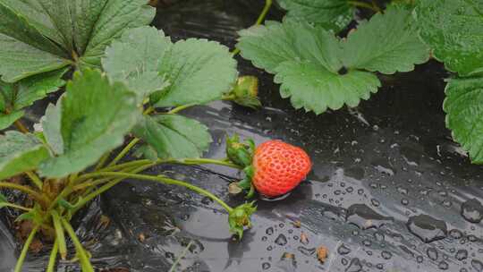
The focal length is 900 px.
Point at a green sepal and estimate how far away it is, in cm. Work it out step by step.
Location: (241, 218)
Endpoints: (233, 233), (252, 201)
Apparent span = sqrt((252 - 233)^2 + (233 - 201)^2) = 37 px
Actual span: about 2.0 cm
Distance from the camera = focal length * actual span / apparent span = 900 * 2.0 / 37 = 48.6 cm
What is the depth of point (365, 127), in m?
0.556
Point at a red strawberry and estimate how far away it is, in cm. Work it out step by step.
Location: (279, 167)
Endpoints: (252, 182), (306, 153)
Apparent span = sqrt((306 - 252)^2 + (182 - 153)^2) = 61 px
Actual span: about 3.4 cm
Distance from the camera = focal length * actual span / apparent span = 900 * 3.4 / 61 = 50.2 cm
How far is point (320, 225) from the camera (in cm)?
51.2
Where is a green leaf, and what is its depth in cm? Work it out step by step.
Location: (334, 58)
Endpoints: (244, 56), (427, 49)
Apparent span = sqrt((427 - 244)^2 + (56 - 49)^2) = 183 px
Actual span: about 11.1 cm
Distance from the camera = focal length * actual span / apparent span = 900 * 11.1 / 183 = 54.6 cm
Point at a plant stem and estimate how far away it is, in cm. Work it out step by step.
Location: (156, 164)
Endpoints: (75, 182), (241, 167)
Apparent span = sqrt((241 - 75)^2 + (182 - 167)^2) = 167 px
Actual span: about 9.4 cm
Distance from the camera = focal length * actual span / apparent span = 900 * 9.4 / 167 = 50.7 cm
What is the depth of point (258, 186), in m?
0.509
